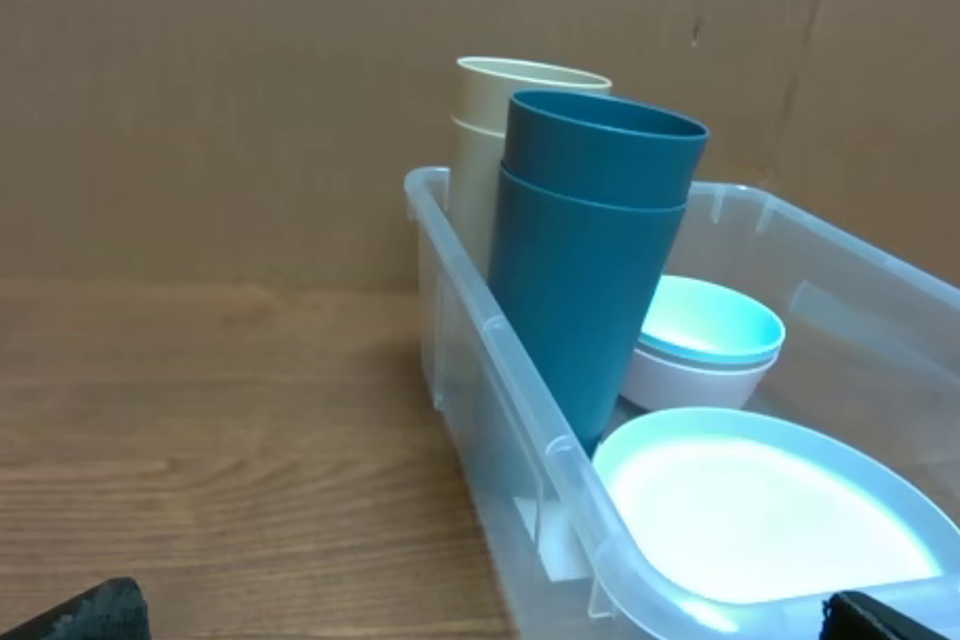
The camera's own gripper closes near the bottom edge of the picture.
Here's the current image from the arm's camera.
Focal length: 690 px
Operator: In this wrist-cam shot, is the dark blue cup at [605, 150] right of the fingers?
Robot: Yes.
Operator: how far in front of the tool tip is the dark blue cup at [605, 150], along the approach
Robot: 21.1 cm.
